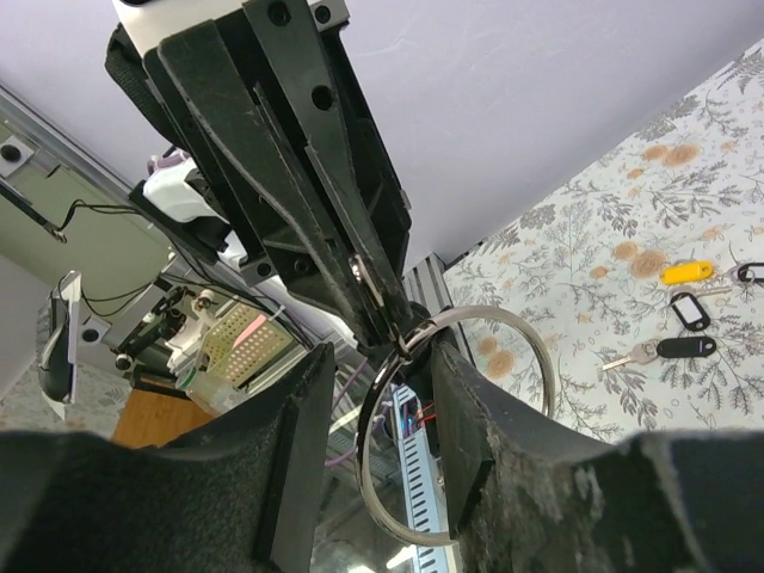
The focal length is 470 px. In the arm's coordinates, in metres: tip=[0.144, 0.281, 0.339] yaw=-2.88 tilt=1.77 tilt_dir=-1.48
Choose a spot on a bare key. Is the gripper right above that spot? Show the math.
Bare key: pixel (642, 352)
Going straight down, the gripper lands at: (384, 350)
Offset right in the picture ≈ 0.055 m
Offset up in the picture ≈ 0.226 m
Picture right, in the arm's axes = (cos(yaw), sin(yaw)) = (cos(-2.88), sin(-2.88)) = (-0.966, -0.259)
Picture up, in the arm's axes = (-sin(yaw), cos(yaw)) = (0.259, -0.966)
Move = offset right · picture right + offset up · picture up = 0.055 · (-0.966, -0.259) + 0.226 · (0.259, -0.966) = (0.005, -0.233) m
Goal = tip + move = (0.144, 0.281) + (0.005, -0.233) = (0.149, 0.048) m
Distance to move = √(0.005² + (-0.233)²) = 0.233 m
Lined up (within 0.02 m)? 0.233 ≥ 0.02, so no
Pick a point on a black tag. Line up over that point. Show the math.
Black tag: pixel (694, 346)
Going straight down, the gripper lands at: (384, 350)
Offset right in the picture ≈ 0.095 m
Offset up in the picture ≈ 0.205 m
Picture right, in the arm's axes = (cos(yaw), sin(yaw)) = (cos(-2.88), sin(-2.88)) = (-0.966, -0.259)
Picture up, in the arm's axes = (-sin(yaw), cos(yaw)) = (0.259, -0.966)
Move = offset right · picture right + offset up · picture up = 0.095 · (-0.966, -0.259) + 0.205 · (0.259, -0.966) = (-0.039, -0.223) m
Goal = tip + move = (0.144, 0.281) + (-0.039, -0.223) = (0.105, 0.058) m
Distance to move = √((-0.039)² + (-0.223)²) = 0.226 m
Lined up before moving (within 0.02 m)? 0.226 ≥ 0.02, so no
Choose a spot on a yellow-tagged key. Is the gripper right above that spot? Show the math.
Yellow-tagged key: pixel (701, 269)
Going straight down, the gripper lands at: (384, 350)
Offset right in the picture ≈ 0.145 m
Offset up in the picture ≈ 0.282 m
Picture right, in the arm's axes = (cos(yaw), sin(yaw)) = (cos(-2.88), sin(-2.88)) = (-0.966, -0.259)
Picture up, in the arm's axes = (-sin(yaw), cos(yaw)) = (0.259, -0.966)
Move = offset right · picture right + offset up · picture up = 0.145 · (-0.966, -0.259) + 0.282 · (0.259, -0.966) = (-0.067, -0.310) m
Goal = tip + move = (0.144, 0.281) + (-0.067, -0.310) = (0.077, -0.029) m
Distance to move = √((-0.067)² + (-0.310)²) = 0.317 m
Lined up (within 0.02 m)? 0.317 ≥ 0.02, so no
